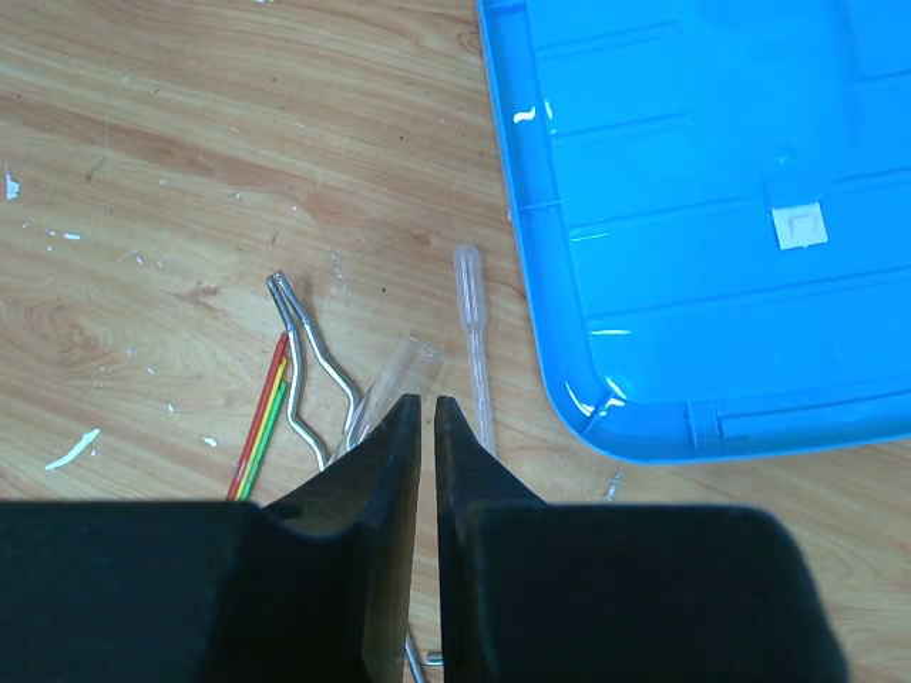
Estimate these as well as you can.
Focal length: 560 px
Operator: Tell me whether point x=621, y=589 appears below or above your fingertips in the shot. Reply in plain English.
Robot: In the shot, point x=621, y=589 is below the fingertips.
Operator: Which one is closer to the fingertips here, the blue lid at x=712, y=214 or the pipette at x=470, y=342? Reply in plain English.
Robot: Of the blue lid at x=712, y=214 and the pipette at x=470, y=342, the fingers are closer to the pipette.
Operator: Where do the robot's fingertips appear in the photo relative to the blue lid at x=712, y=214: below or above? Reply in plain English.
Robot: In the photo, the robot's fingertips are below the blue lid at x=712, y=214.
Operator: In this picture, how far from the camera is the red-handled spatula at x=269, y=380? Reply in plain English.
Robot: By my estimate, the red-handled spatula at x=269, y=380 is 26.2 cm from the camera.
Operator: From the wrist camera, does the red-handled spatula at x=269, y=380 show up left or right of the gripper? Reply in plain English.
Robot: To bring the tool in line with the red-handled spatula at x=269, y=380, nudge it left.
